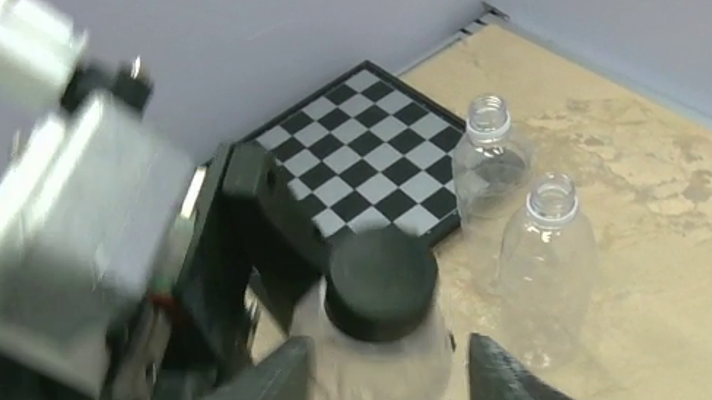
(1) The bottle near (547, 270) is not as close as the black cap near (382, 276) to which side edge of the photo, left or right?
Solution: left
(2) To have a horizontal scan of the image reach the black cap near (382, 276) before the bottle near (547, 270), should it begin at the right or left edge?
Solution: left
